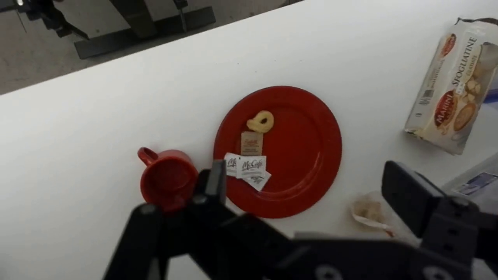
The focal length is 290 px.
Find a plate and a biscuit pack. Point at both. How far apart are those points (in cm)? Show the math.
Plate: pixel (299, 144), depth ~ 57.3 cm
Biscuit pack: pixel (453, 89), depth ~ 54.2 cm
Gap in the image plane ~ 30.5 cm
Depth gap = 57.3 - 54.2 = 3.1 cm
Total distance = sqrt(gap in the image plane**2 + depth gap**2) = sqrt(30.5**2 + 3.1**2) = 30.7 cm
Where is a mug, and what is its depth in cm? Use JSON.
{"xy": [169, 177], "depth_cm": 50.7}
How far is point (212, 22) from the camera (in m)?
1.322
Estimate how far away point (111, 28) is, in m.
1.287
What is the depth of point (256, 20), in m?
0.513
